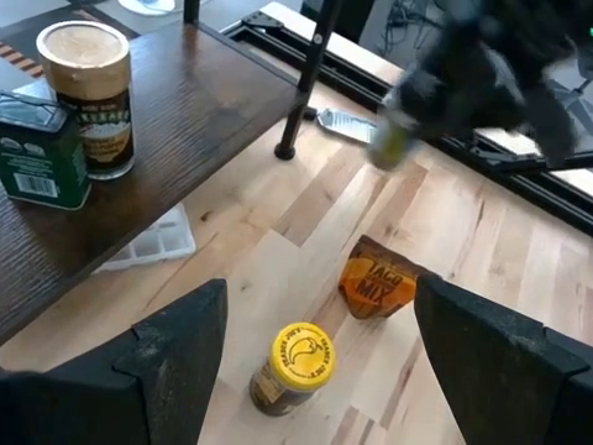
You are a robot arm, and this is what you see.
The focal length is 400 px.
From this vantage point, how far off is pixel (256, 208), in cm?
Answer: 51.2 centimetres
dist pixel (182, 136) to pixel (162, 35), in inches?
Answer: 7.1 inches
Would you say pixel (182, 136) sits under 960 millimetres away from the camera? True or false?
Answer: True
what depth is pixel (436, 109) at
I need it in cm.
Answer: 32.3 centimetres
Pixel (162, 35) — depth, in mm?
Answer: 487 millimetres
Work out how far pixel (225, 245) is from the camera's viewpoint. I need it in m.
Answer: 0.466 metres
